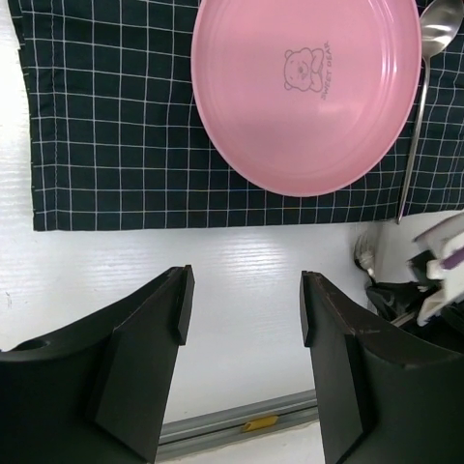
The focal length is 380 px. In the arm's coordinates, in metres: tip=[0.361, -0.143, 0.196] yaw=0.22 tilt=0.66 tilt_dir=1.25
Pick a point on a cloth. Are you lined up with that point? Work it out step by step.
Cloth: at (125, 159)
Going straight down, the gripper lands at: (172, 192)
Error right in the picture ≈ -0.033 m
Error up in the picture ≈ 0.027 m
Picture right, in the arm's axes = (cos(yaw), sin(yaw)) = (cos(0.22), sin(0.22)) = (0.976, 0.218)
Picture up, in the arm's axes = (-sin(yaw), cos(yaw)) = (-0.218, 0.976)
Move = error right × picture right + error up × picture up = -0.033 × (0.976, 0.218) + 0.027 × (-0.218, 0.976) = (-0.038, 0.019) m
New position = tip + move = (0.361, -0.143) + (-0.038, 0.019) = (0.323, -0.124) m
Distance to move = √((-0.038)² + 0.019²) = 0.042 m
Lined up (within 0.02 m)? 0.042 ≥ 0.02, so no
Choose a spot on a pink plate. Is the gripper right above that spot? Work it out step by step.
Pink plate: at (304, 84)
Going straight down, the gripper lands at: (172, 192)
Error right in the picture ≈ 0.112 m
Error up in the picture ≈ 0.082 m
Picture right, in the arm's axes = (cos(yaw), sin(yaw)) = (cos(0.22), sin(0.22)) = (0.976, 0.218)
Picture up, in the arm's axes = (-sin(yaw), cos(yaw)) = (-0.218, 0.976)
Move = error right × picture right + error up × picture up = 0.112 × (0.976, 0.218) + 0.082 × (-0.218, 0.976) = (0.091, 0.104) m
New position = tip + move = (0.361, -0.143) + (0.091, 0.104) = (0.452, -0.039) m
Distance to move = √(0.091² + 0.104²) = 0.138 m
Lined up (within 0.02 m)? 0.138 ≥ 0.02, so no
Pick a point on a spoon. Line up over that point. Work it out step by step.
Spoon: at (443, 16)
Going straight down, the gripper lands at: (172, 192)
Error right in the picture ≈ 0.232 m
Error up in the picture ≈ 0.139 m
Picture right, in the arm's axes = (cos(yaw), sin(yaw)) = (cos(0.22), sin(0.22)) = (0.976, 0.218)
Picture up, in the arm's axes = (-sin(yaw), cos(yaw)) = (-0.218, 0.976)
Move = error right × picture right + error up × picture up = 0.232 × (0.976, 0.218) + 0.139 × (-0.218, 0.976) = (0.196, 0.186) m
New position = tip + move = (0.361, -0.143) + (0.196, 0.186) = (0.557, 0.043) m
Distance to move = √(0.196² + 0.186²) = 0.270 m
Already lined up (within 0.02 m)? 0.270 ≥ 0.02, so no
